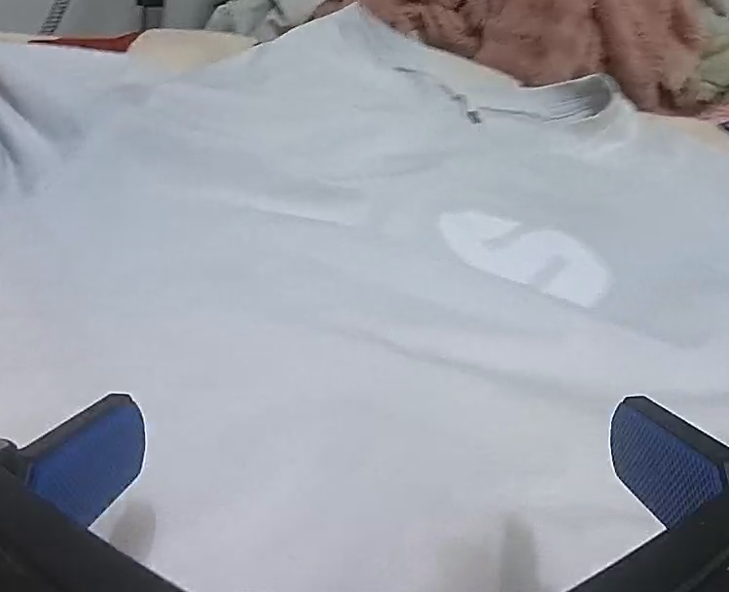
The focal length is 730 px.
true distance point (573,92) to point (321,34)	20.6 centimetres
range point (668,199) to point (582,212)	9.2 centimetres
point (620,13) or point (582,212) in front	point (582,212)
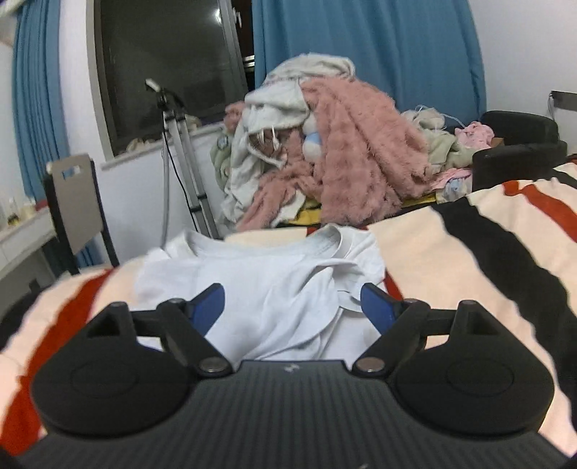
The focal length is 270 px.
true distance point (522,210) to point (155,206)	160.0 centimetres
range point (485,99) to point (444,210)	159.8 centimetres
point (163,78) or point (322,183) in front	point (322,183)
